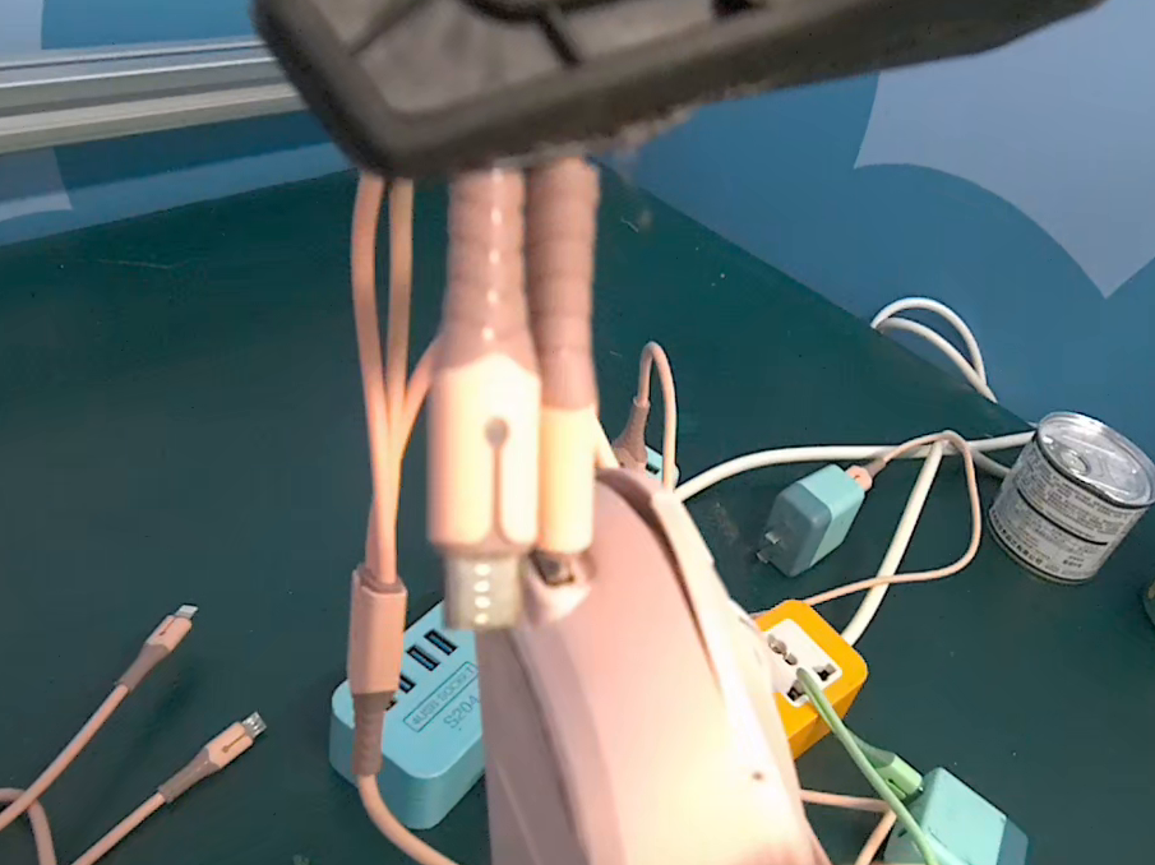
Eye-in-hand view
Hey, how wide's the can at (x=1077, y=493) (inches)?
about 3.5 inches
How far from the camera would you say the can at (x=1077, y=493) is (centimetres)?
about 45.7 centimetres
